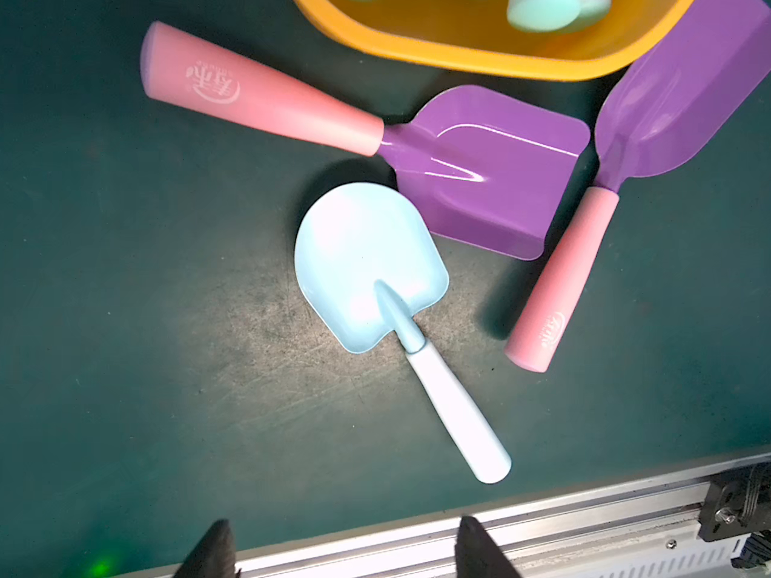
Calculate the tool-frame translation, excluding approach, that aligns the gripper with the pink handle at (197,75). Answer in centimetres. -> 5.9 cm left / 8.4 cm up
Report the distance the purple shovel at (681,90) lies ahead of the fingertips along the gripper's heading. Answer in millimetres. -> approximately 177 mm
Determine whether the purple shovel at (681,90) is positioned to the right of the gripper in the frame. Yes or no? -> yes
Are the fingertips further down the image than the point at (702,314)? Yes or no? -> yes
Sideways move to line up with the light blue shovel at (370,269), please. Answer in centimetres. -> 1.3 cm right
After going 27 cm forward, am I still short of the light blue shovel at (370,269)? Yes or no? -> no
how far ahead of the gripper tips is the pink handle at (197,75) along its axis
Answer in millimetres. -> approximately 113 mm
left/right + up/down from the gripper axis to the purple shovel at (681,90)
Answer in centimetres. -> 18.0 cm right / 7.6 cm up
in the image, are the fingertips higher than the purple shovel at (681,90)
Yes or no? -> no
